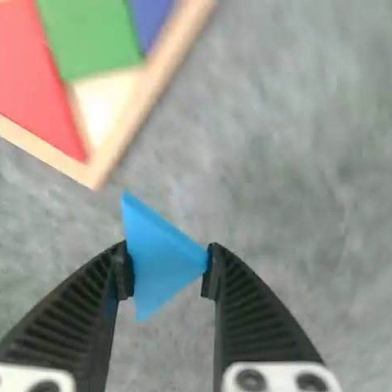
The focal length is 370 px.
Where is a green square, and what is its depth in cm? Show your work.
Location: (89, 37)
Opposite edges: (48, 41), (131, 21)
Apparent span = √((131 - 48)² + (41 - 21)²) = 85 px
Actual span ≈ 3.8 cm
Distance from the camera = focal length · actual span / apparent span = 370 · 3.8 / 85 = 16.5 cm
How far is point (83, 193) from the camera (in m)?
0.200
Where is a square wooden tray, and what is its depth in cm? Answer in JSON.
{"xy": [141, 105], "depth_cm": 17.8}
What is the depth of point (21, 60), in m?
0.161
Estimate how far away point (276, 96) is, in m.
0.188
